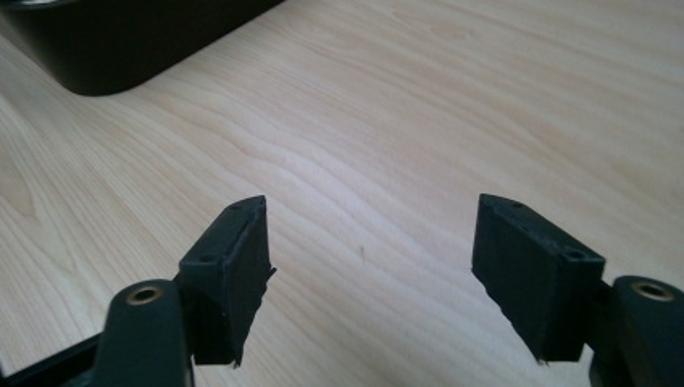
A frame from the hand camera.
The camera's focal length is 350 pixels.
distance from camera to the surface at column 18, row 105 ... 0.25 metres
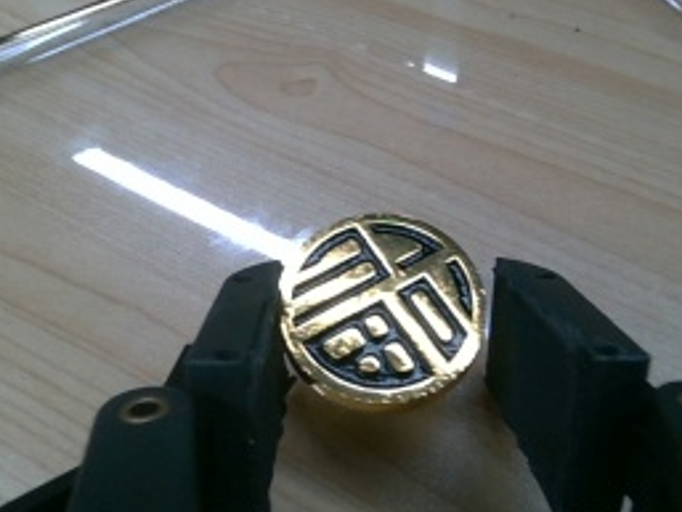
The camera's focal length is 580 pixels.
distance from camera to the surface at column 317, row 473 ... 0.11 metres
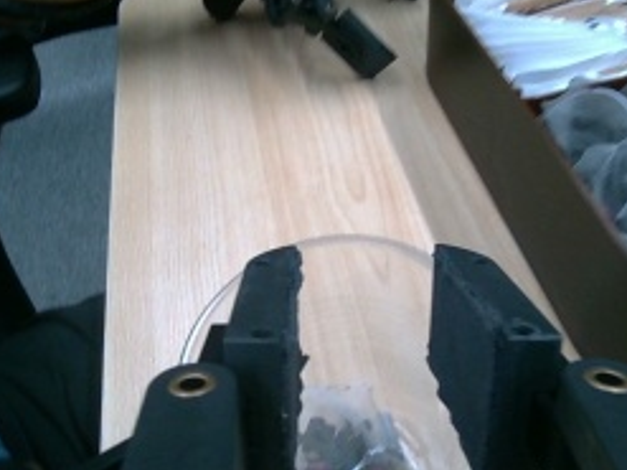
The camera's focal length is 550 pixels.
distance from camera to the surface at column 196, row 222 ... 0.27 metres
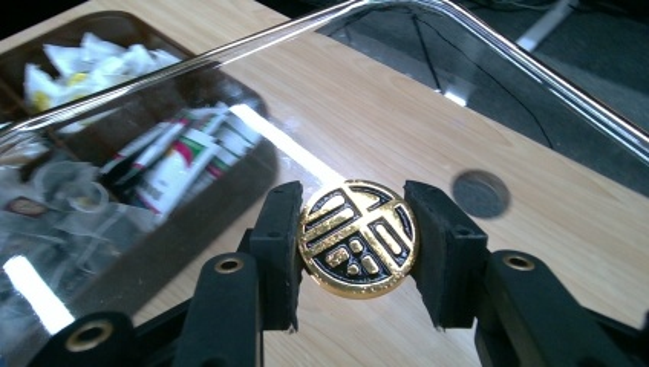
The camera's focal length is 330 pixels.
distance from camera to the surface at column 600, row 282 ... 0.24 metres
